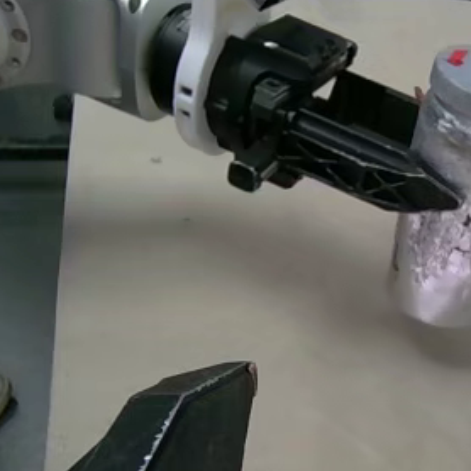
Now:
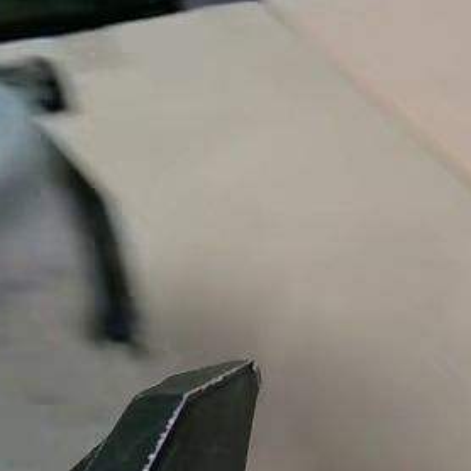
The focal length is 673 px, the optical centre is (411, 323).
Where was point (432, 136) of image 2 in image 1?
out of view
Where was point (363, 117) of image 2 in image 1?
out of view
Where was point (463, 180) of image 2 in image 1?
out of view
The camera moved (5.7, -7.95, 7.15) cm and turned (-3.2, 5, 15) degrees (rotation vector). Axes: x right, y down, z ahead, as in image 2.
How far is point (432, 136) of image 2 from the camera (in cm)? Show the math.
Same point in image 1: out of view, so can't triangulate
Depth by eye ≈ 44.4 cm
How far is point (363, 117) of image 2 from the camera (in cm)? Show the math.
Same point in image 1: out of view, so can't triangulate
Depth by eye ≈ 45.9 cm
